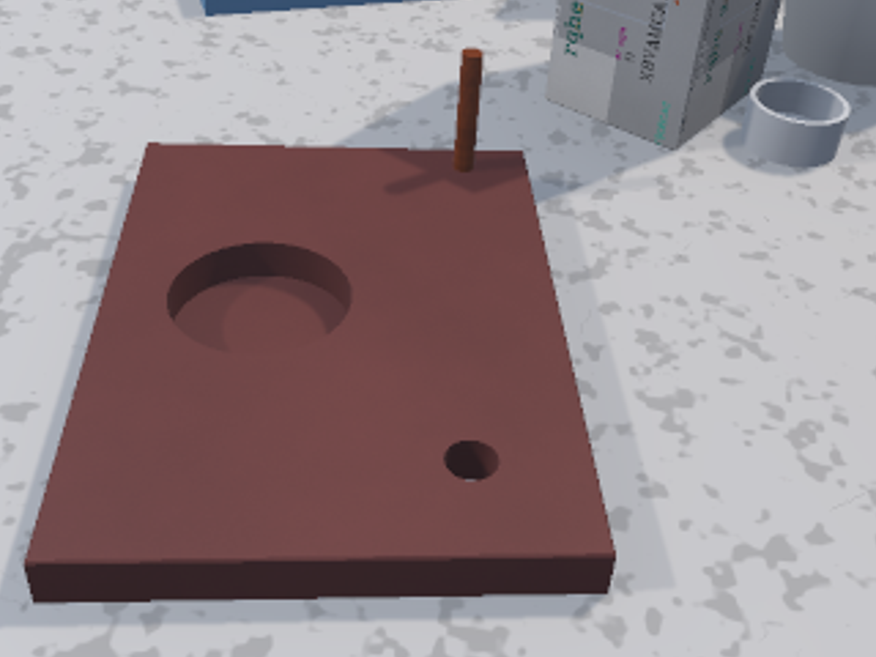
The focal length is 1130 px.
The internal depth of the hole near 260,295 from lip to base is 1.1 centimetres.
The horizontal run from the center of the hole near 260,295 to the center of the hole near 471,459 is 7.4 centimetres.
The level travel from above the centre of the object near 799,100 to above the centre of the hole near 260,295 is 20.0 centimetres.
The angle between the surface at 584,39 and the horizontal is 90°.
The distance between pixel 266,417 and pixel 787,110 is 23.4 centimetres.
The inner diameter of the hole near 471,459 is 1.2 centimetres.
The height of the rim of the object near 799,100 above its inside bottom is 1.2 centimetres.
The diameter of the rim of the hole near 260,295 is 4.6 centimetres.
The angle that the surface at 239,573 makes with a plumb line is 2°.
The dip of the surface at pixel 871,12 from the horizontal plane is 80°.
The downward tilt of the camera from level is 39°.
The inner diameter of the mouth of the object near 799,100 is 2.9 centimetres.
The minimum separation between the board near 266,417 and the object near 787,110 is 8.4 centimetres.
